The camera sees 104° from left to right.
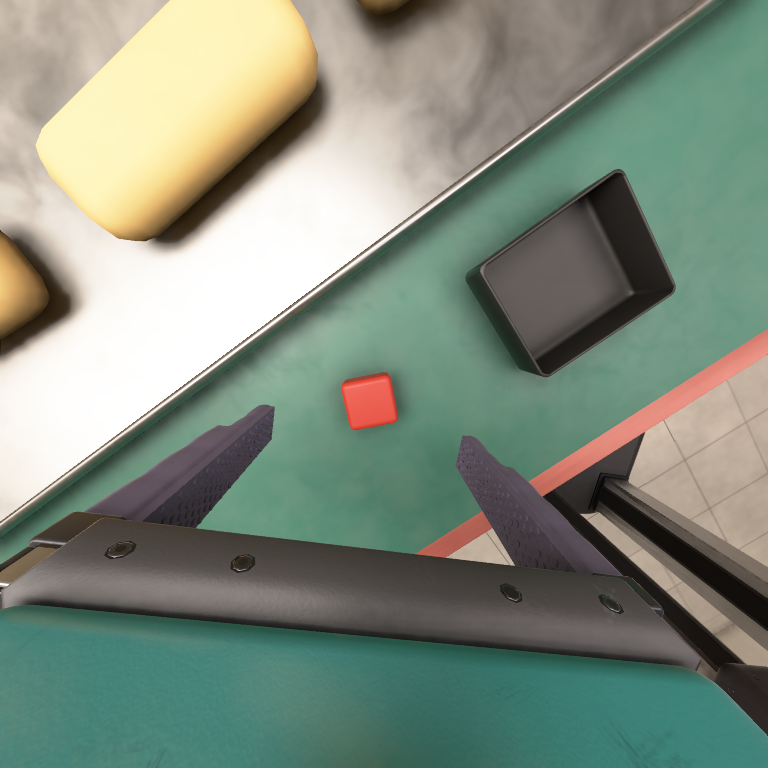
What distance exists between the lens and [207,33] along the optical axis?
196mm

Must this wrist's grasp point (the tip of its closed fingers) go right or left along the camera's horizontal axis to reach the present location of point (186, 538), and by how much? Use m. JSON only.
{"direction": "left", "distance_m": 0.033}

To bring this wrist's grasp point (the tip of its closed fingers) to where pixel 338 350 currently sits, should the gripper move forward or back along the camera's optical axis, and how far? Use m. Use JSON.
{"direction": "forward", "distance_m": 0.099}

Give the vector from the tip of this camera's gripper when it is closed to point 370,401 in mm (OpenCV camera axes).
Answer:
(-2, -20, 83)

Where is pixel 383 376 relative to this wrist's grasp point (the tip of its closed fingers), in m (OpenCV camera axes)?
(0.010, -0.044, 0.081)

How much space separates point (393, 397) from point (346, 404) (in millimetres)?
46

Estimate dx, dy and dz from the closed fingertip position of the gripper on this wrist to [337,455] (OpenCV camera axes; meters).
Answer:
(-0.040, 0.042, 0.122)

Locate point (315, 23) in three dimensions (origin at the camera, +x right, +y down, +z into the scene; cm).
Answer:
(-5.6, -29.5, 24.2)

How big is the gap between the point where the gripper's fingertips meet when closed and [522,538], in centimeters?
11.0

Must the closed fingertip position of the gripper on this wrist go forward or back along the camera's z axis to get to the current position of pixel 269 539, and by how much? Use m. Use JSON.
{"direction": "back", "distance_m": 0.136}

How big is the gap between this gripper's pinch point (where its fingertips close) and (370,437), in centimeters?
12.1

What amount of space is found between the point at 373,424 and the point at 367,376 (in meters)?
0.05

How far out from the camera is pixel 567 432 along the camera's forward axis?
33.4 cm

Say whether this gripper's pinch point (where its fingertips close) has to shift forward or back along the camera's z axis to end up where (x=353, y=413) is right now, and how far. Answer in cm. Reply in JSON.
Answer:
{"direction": "forward", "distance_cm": 8.4}

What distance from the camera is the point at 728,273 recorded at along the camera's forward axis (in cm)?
30.7

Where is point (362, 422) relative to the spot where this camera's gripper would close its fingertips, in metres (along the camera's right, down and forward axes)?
(-0.010, 0.001, 0.086)

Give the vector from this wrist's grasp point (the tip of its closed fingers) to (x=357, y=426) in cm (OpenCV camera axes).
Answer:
(-1.5, 0.5, 8.7)

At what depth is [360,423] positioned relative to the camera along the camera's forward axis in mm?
291

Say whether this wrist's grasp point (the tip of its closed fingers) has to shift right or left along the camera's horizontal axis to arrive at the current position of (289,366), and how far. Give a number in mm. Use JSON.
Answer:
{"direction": "left", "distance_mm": 86}

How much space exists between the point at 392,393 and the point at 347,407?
0.151ft
